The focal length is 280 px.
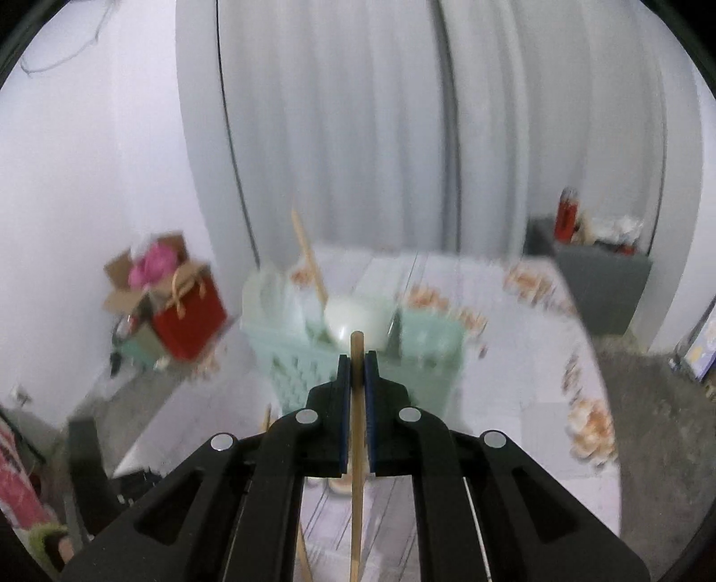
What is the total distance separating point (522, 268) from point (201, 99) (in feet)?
4.408

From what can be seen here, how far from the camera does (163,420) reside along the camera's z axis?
0.291 metres

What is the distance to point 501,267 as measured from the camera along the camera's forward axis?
1.792ft

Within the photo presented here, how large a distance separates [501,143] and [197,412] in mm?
1114

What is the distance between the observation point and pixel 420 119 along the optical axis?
848 mm

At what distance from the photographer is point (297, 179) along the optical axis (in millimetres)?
1136

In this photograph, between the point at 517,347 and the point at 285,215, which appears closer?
the point at 517,347

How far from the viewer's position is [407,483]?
222mm

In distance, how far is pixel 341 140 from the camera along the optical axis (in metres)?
0.991

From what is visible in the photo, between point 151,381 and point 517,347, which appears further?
point 151,381

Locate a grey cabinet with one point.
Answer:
(599, 287)

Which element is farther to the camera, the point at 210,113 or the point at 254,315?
the point at 210,113

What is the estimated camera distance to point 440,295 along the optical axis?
19.08 inches

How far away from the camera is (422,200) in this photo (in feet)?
3.378

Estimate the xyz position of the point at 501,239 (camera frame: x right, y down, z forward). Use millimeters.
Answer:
(590, -227, 978)

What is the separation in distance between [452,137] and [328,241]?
72.5 cm

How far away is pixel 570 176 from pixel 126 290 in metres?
2.123

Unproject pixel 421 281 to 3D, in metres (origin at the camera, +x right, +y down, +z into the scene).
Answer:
(0.131, -0.028, 0.531)
